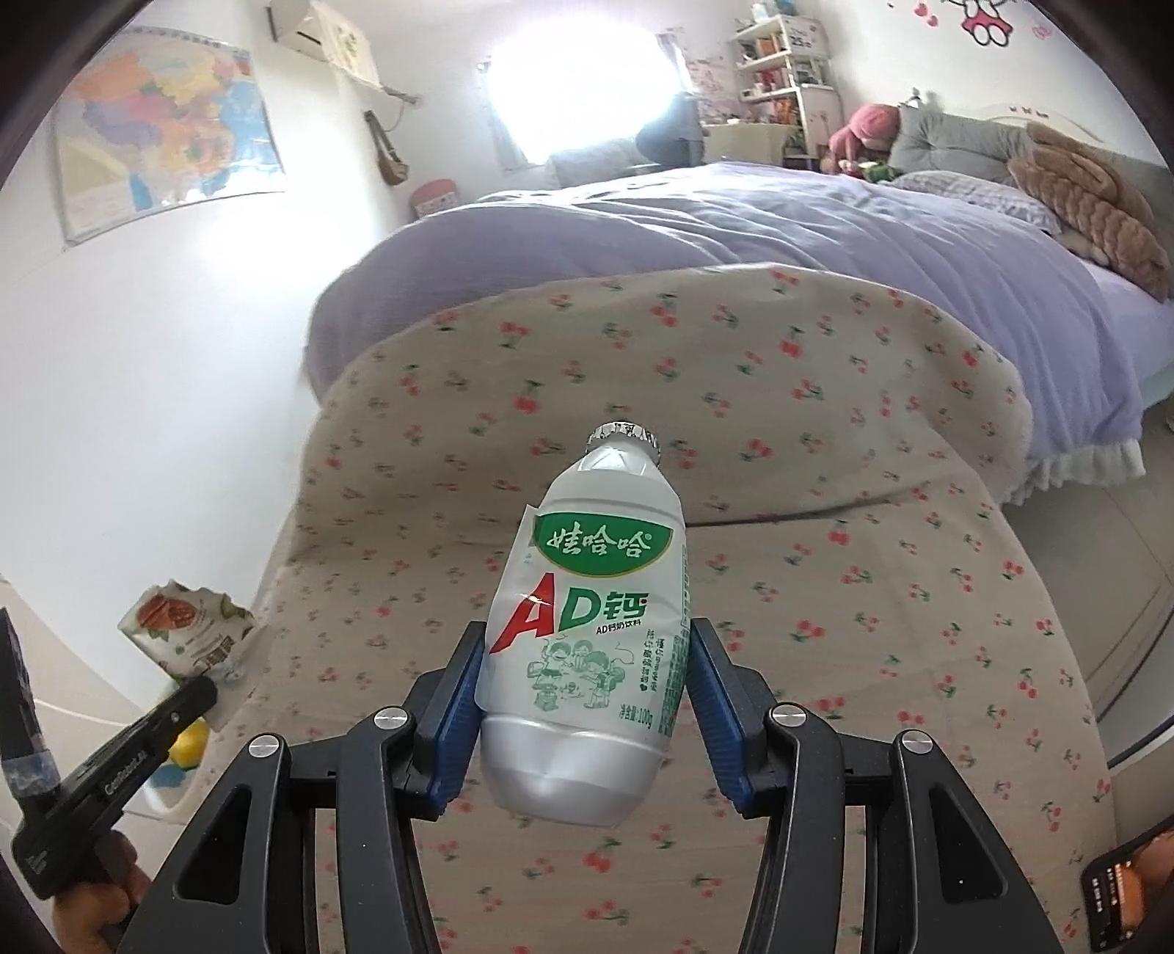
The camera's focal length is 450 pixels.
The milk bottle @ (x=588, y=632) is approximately five centimetres in width.
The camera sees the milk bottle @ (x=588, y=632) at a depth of ten centimetres.
